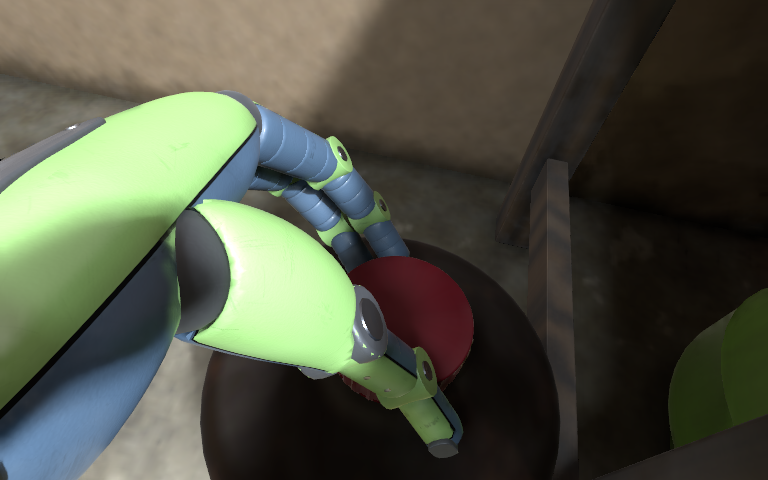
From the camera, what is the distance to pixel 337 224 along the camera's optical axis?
0.21 m

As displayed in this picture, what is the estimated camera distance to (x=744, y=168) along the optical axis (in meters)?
0.55

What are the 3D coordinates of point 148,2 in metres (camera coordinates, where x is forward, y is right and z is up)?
(0.542, -0.277, 0.279)

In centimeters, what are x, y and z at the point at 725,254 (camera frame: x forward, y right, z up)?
(60.0, 44.4, -1.9)

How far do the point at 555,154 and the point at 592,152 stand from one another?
0.504 ft

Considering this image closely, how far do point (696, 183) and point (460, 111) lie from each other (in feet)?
1.02

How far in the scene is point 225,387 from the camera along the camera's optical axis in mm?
219

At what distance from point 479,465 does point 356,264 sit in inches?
4.01

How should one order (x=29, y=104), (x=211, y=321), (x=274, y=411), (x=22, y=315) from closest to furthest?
(x=22, y=315)
(x=211, y=321)
(x=274, y=411)
(x=29, y=104)

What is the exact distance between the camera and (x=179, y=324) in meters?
0.08

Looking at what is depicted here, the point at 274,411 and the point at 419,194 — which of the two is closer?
the point at 274,411

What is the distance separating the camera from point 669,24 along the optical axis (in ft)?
1.45

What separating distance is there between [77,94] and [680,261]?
86.5cm

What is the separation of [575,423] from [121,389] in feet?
1.02

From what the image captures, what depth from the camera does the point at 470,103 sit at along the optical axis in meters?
0.56

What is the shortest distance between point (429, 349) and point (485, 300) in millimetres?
83

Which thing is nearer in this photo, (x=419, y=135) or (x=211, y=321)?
(x=211, y=321)

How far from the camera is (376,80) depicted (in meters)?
0.56

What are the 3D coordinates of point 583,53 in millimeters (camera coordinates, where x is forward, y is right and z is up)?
(371, 161, 150)

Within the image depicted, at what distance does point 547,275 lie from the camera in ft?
1.23

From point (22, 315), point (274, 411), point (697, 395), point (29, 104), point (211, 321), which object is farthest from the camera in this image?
point (29, 104)

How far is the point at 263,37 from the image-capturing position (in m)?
0.55

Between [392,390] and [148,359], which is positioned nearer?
[148,359]
